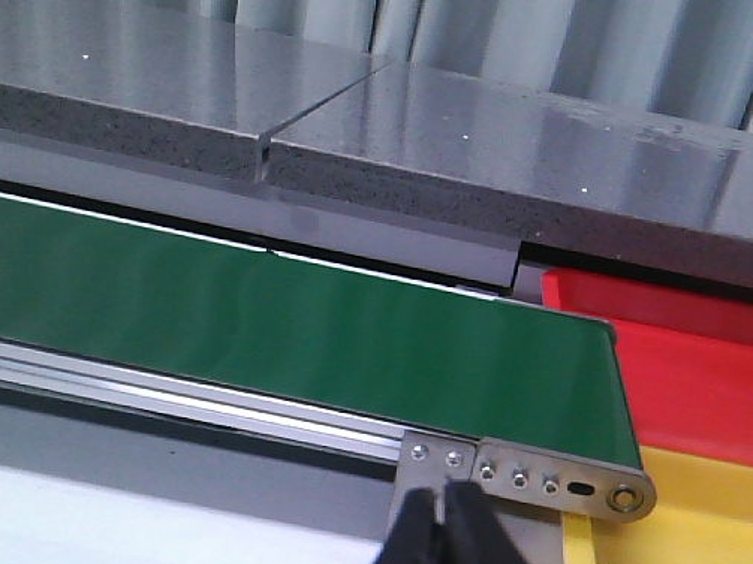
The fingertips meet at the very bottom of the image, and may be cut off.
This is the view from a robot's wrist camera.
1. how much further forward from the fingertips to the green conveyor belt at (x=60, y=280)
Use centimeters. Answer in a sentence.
The approach depth from the fingertips to the green conveyor belt at (x=60, y=280) is about 27.2 centimeters.
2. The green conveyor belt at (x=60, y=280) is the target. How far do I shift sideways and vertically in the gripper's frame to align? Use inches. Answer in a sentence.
To line the gripper up with the green conveyor belt at (x=60, y=280) in its own frame, it should move 7.9 inches to the left and 1.4 inches down.
